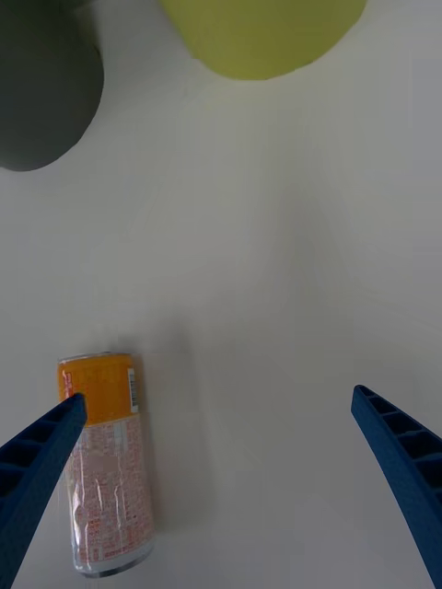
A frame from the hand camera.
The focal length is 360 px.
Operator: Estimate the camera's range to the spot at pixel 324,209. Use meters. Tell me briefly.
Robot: 0.25 m from the camera.
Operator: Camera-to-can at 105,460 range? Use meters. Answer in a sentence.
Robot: It's about 0.22 m away.
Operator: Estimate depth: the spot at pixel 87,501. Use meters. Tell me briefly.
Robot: About 0.22 m from the camera.
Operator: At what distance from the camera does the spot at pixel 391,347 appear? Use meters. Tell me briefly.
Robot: Somewhere near 0.23 m.
